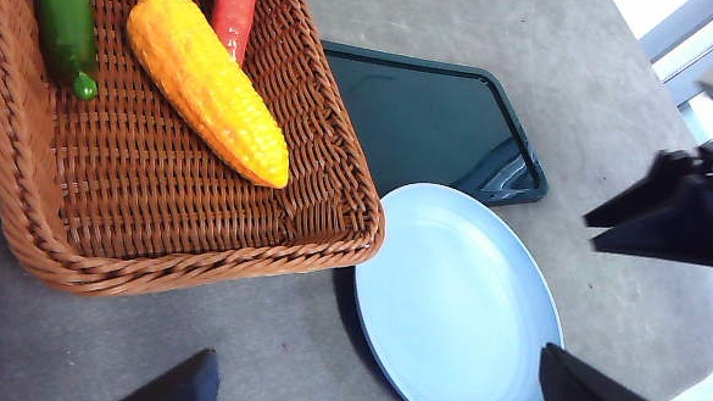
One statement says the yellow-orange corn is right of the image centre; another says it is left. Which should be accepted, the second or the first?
the second

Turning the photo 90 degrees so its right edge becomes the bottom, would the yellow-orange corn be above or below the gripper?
above

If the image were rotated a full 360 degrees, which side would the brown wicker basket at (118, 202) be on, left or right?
left

